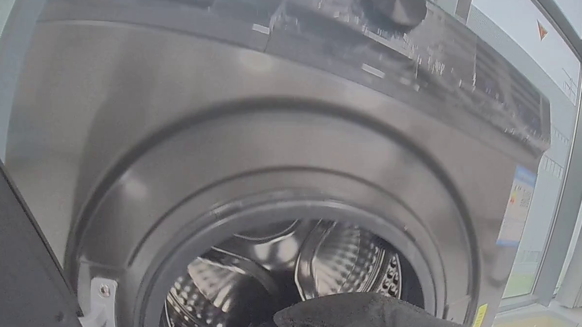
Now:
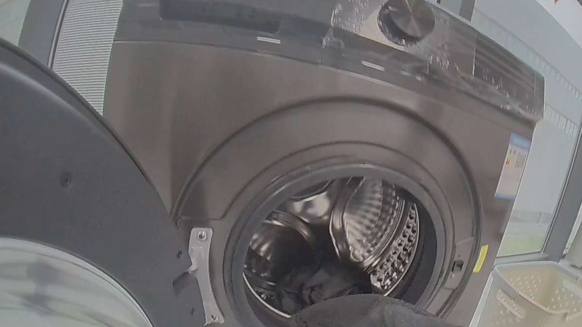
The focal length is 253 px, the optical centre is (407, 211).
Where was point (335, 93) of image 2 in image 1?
[284, 95]
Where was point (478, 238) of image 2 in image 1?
[476, 296]
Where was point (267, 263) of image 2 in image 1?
[222, 313]
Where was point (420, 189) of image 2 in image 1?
[402, 236]
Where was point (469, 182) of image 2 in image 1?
[467, 226]
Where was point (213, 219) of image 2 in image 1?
[115, 266]
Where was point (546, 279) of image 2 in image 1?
out of view
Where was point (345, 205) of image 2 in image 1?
[315, 248]
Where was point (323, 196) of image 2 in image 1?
[290, 238]
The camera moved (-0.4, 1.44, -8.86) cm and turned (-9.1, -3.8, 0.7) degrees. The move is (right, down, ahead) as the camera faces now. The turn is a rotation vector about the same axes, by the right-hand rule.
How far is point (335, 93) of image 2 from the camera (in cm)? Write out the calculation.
Match in image 1: (284, 95)
Lens distortion: too large to triangulate
Estimated depth ≈ 23.7 cm
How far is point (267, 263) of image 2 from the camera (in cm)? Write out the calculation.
Match in image 1: (222, 313)
Lens distortion: too large to triangulate
Estimated depth ≈ 53.8 cm
